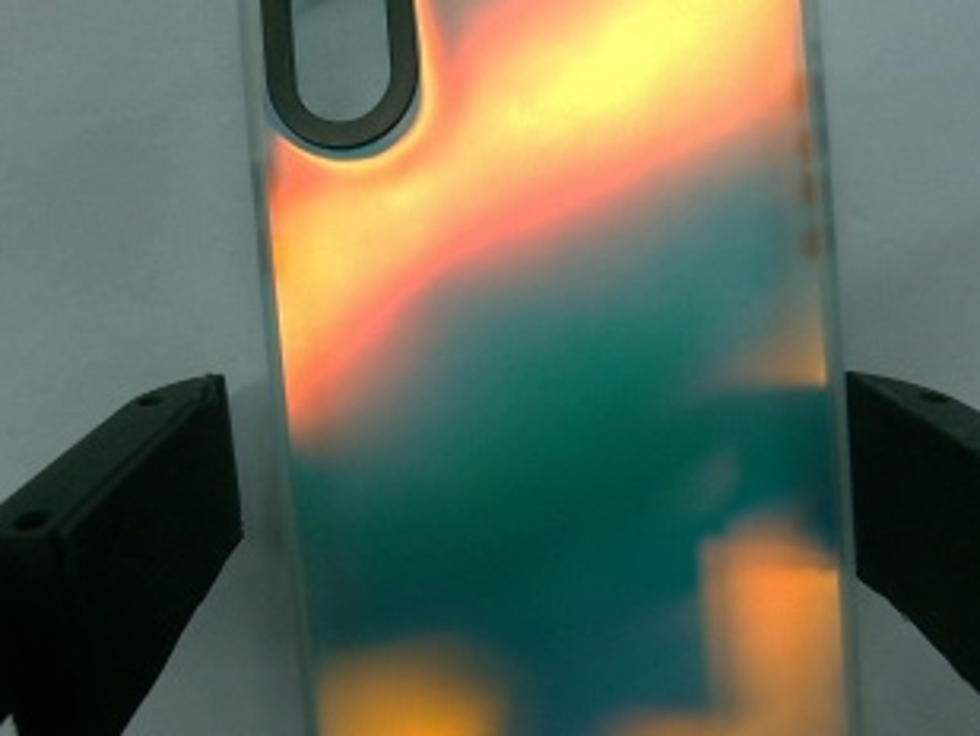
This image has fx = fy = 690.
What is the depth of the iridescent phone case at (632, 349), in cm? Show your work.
Actual size: about 6.9 cm
Opposite edges: (282, 370), (826, 338)
Size in pixels = sqrt((826 - 282)^2 + (370 - 338)^2) = 545 px
Distance from the camera = focal length * actual size / size in pixels = 690 * 6.9 / 545 = 8.7 cm
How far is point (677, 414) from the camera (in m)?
0.09
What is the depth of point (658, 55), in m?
0.09
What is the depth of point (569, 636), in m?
0.09
